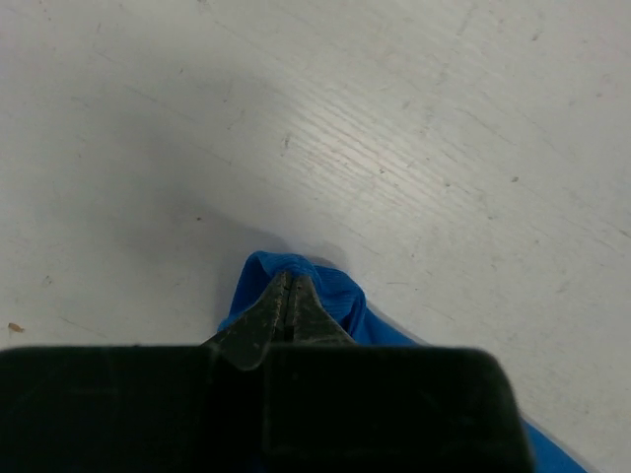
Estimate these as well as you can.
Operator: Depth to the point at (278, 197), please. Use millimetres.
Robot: Roughly 177 mm.
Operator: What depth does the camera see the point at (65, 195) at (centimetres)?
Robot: It's about 16.7 cm away.
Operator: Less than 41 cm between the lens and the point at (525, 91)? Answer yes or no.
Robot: Yes
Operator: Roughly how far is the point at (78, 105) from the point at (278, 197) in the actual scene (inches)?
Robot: ~3.6 in
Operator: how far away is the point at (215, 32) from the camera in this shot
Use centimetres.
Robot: Its depth is about 15.6 cm.
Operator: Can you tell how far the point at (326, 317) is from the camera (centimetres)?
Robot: The depth is 9.8 cm.
